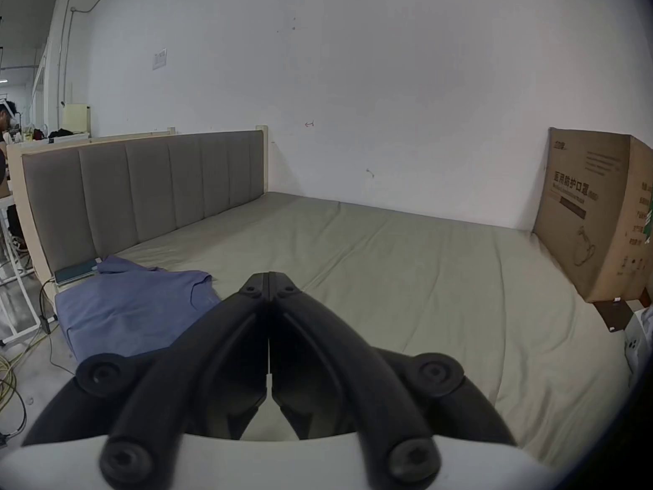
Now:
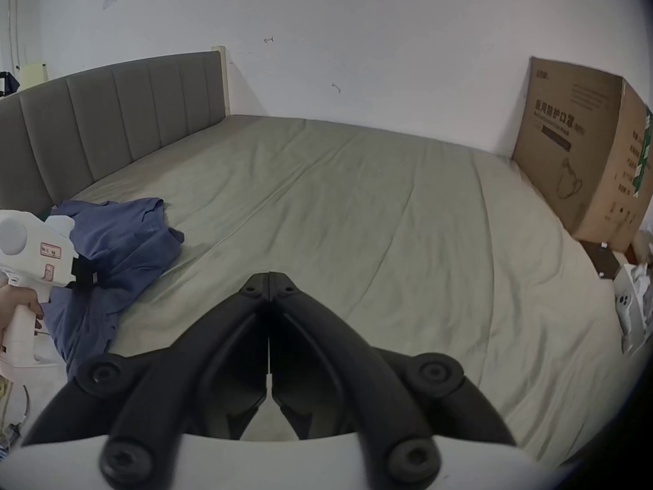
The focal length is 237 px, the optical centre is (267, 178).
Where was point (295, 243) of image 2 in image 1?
hidden
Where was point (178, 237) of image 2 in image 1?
hidden
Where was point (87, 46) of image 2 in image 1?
[133, 100]
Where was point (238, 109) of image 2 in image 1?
[276, 186]
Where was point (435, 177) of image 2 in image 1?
[459, 260]
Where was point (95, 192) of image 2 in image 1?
[140, 253]
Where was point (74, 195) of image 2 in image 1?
[118, 251]
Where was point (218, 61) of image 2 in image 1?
[261, 140]
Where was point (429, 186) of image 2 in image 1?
[453, 270]
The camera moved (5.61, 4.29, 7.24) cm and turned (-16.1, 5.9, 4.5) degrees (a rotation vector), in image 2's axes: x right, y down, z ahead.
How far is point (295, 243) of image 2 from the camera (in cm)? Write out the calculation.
Same point in image 1: hidden, so can't triangulate
Depth ≈ 40.7 cm
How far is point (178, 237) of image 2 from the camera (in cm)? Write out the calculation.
Same point in image 1: hidden, so can't triangulate
Depth ≈ 41.8 cm
